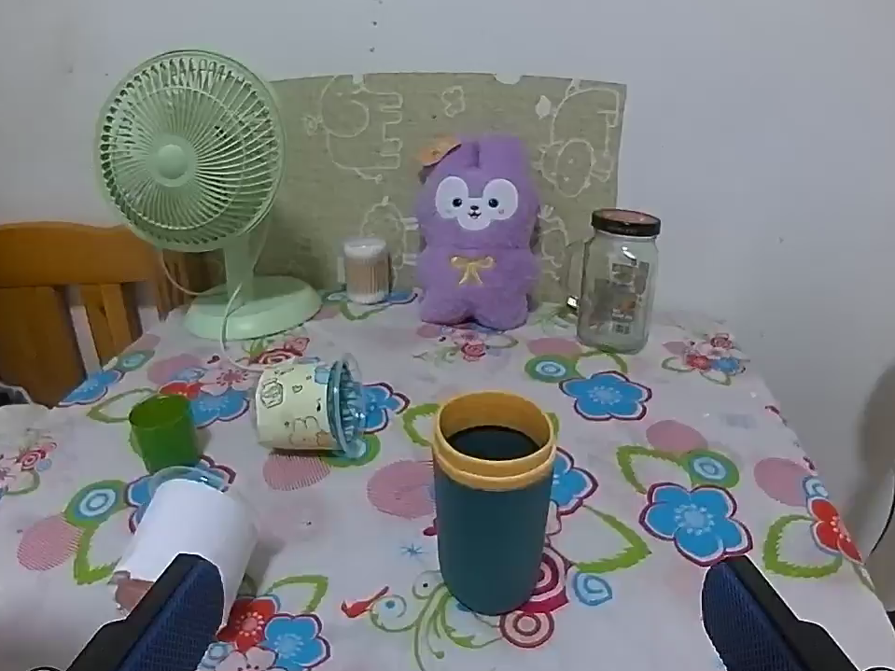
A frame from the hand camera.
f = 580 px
What size is the teal cup along its longest edge? -> About 12.2 cm
open gripper how much for the teal cup? -> About 5.5 cm
Checking: how far is the plush at (479, 231) from the teal cup at (493, 507)? -> About 41.3 cm
